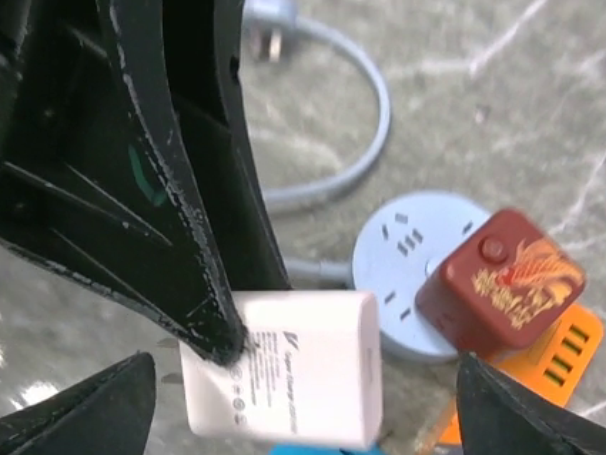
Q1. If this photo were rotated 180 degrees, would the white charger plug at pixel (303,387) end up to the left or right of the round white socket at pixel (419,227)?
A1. Right.

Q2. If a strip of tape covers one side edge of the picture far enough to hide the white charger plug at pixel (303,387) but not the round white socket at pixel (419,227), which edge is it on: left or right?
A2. Left.

